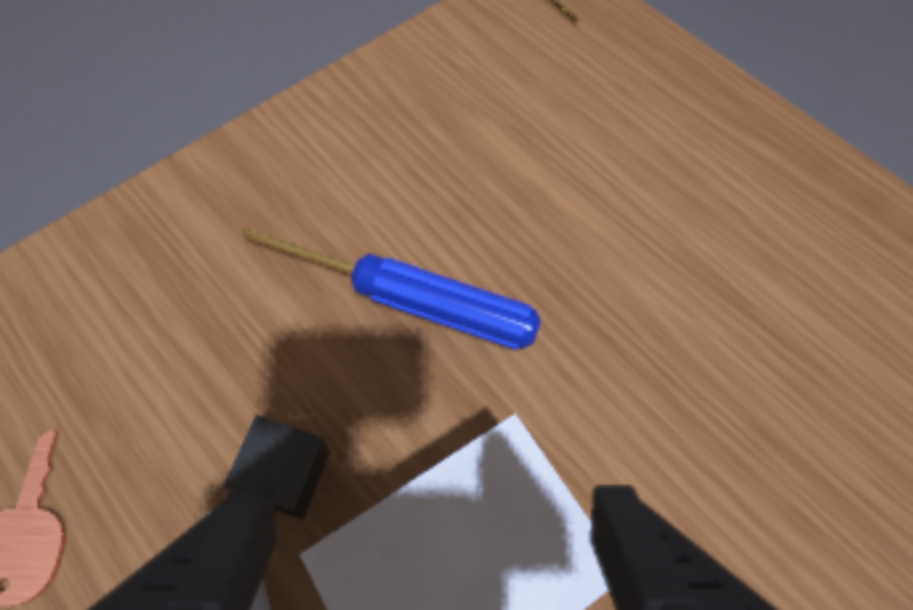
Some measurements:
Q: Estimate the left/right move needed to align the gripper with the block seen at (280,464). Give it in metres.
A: 0.047 m to the left
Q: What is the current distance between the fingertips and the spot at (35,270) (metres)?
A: Approx. 0.219 m
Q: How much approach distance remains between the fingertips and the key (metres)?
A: Approx. 0.088 m
